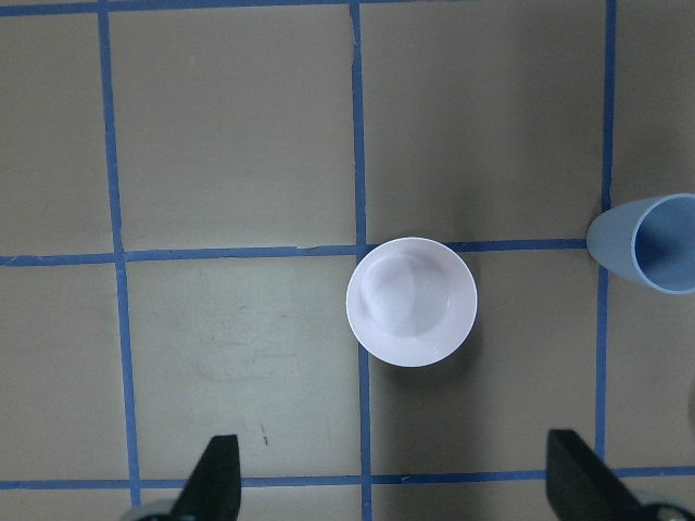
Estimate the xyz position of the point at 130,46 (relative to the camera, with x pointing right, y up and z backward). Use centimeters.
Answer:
(-21.2, 20.4, -47.9)

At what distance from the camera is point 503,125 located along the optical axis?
1.587 ft

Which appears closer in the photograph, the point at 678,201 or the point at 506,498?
the point at 678,201

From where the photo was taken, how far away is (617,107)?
481 millimetres

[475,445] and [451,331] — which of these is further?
[475,445]

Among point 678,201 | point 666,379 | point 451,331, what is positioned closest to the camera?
point 678,201

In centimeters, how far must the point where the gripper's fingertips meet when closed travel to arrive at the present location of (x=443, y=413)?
37.5

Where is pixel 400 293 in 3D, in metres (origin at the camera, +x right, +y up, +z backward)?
(0.048, -0.034, -0.500)

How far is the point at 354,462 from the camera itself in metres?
0.518

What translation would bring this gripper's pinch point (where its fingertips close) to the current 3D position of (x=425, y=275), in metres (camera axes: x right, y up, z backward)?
(0.060, 0.043, -0.336)

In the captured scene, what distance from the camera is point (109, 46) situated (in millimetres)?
479

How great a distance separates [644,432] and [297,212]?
42.0 centimetres

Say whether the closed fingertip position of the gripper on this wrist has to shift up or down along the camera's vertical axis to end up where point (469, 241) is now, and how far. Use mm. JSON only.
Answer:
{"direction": "up", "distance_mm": 76}

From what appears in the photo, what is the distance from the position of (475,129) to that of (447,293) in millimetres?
161

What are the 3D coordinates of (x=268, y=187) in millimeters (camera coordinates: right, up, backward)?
(-82, 71, -492)

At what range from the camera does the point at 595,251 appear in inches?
18.68

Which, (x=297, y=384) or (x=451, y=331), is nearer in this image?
(x=451, y=331)

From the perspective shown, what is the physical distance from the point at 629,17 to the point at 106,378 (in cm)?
62.2

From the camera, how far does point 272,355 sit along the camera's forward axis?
0.508 m

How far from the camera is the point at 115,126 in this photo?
48.7 cm

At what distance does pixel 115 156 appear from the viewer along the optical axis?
0.490 m

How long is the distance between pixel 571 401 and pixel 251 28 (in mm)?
485

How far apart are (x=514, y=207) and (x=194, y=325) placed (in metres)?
0.338

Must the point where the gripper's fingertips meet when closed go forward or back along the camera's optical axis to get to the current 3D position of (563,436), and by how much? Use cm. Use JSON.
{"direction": "back", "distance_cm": 2.2}

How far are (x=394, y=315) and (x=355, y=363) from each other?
0.207 feet

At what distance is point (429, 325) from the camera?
50.1cm

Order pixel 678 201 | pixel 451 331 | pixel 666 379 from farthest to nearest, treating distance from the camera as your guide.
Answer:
pixel 666 379, pixel 451 331, pixel 678 201
